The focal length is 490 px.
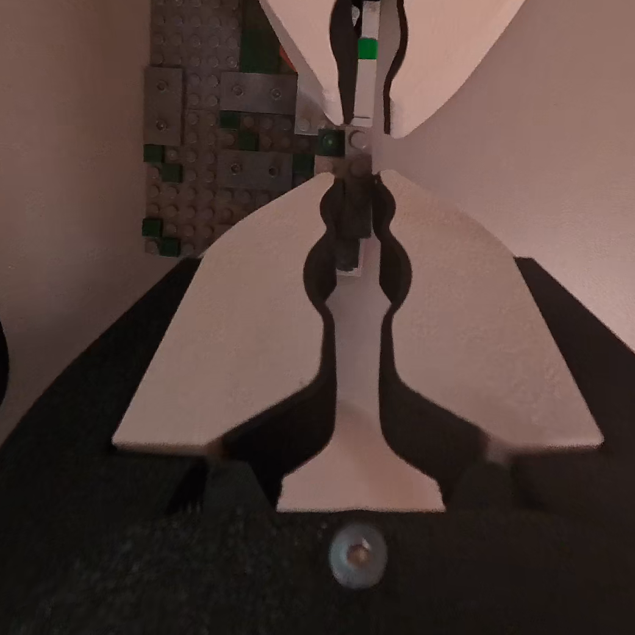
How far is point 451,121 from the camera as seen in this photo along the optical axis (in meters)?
0.191

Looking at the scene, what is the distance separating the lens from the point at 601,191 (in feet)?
0.626

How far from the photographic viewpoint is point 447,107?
0.619 ft

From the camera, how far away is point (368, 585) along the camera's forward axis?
0.180ft

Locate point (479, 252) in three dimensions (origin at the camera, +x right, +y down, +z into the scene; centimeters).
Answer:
(3.3, -1.4, 9.4)

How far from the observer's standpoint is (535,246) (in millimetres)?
202

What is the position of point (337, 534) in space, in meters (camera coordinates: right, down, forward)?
(0.003, 0.021, 0.058)

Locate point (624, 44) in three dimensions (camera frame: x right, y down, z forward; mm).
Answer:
(127, -111, 171)

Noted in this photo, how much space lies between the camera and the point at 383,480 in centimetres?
24.5

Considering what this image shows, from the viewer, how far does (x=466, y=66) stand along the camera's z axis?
0.103 meters

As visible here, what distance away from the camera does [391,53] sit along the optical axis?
0.179 m

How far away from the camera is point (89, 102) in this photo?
0.688ft
